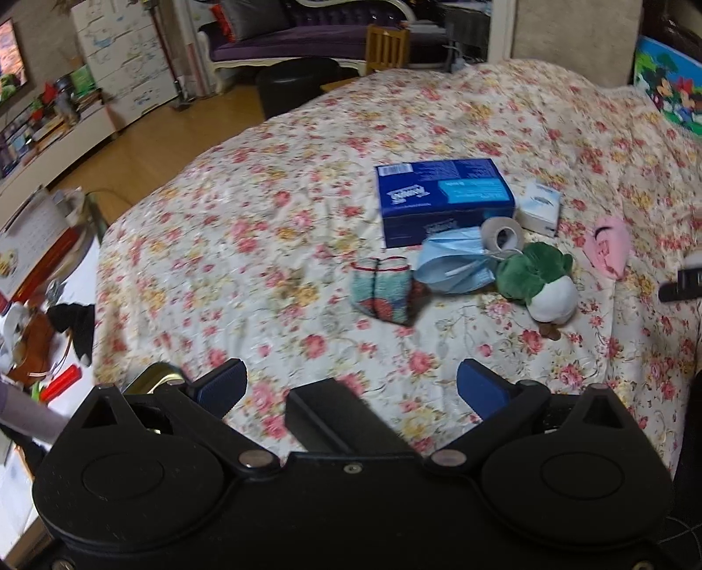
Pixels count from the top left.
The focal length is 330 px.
1. What's the distance from my viewpoint to the surface at (273, 192)? Measure in cm. Round it. Number only.
43
2. What's the distance from my viewpoint to the surface at (239, 249)? Measure in cm. Round it. Number only.
39
3. What's the distance from my viewpoint to the surface at (160, 407)? Measure in cm. Round it. Number only.
8
4. What's the distance from my viewpoint to the surface at (433, 107)? Measure in cm. Round it. Number only.
54
